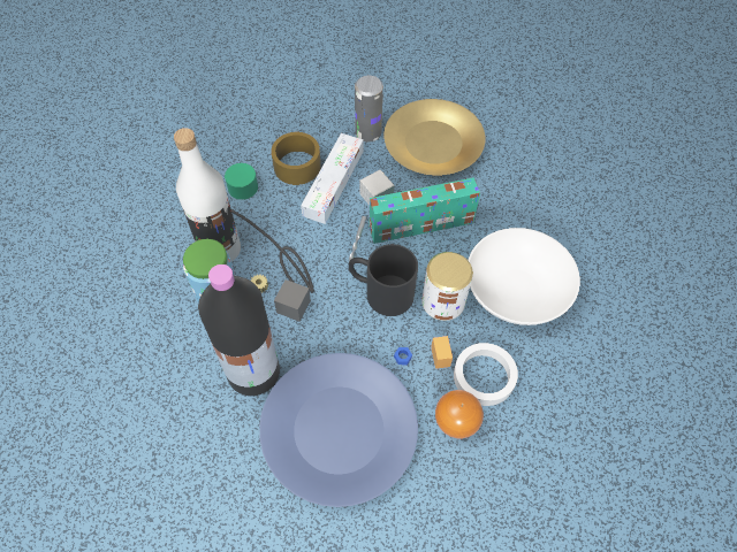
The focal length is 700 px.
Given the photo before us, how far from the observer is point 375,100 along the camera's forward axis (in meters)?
1.301

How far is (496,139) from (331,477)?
74.6cm

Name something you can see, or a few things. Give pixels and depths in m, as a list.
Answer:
- mug (388,271): 1.226 m
- bowl (523,276): 1.238 m
- bottle (204,197): 1.084 m
- plate (434,137): 1.401 m

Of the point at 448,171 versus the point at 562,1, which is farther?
the point at 562,1

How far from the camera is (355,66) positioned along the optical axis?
1.509 metres

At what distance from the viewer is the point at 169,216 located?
1.302m

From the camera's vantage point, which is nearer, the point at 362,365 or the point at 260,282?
the point at 362,365

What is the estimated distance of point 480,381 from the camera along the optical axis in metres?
1.140

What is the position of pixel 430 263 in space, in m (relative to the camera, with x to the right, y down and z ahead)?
(0.099, -0.019, 1.125)

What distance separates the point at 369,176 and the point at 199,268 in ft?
1.232

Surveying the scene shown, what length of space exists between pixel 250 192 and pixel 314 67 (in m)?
0.368

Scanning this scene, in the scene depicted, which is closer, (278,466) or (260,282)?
(278,466)

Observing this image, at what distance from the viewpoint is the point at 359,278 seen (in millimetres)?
1204

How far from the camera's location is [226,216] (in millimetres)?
1153

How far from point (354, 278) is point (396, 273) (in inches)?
3.01

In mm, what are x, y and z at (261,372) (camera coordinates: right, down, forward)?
(-162, 147, 1060)

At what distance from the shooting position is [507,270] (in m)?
1.243

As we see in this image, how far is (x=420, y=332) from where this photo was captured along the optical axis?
3.884 feet
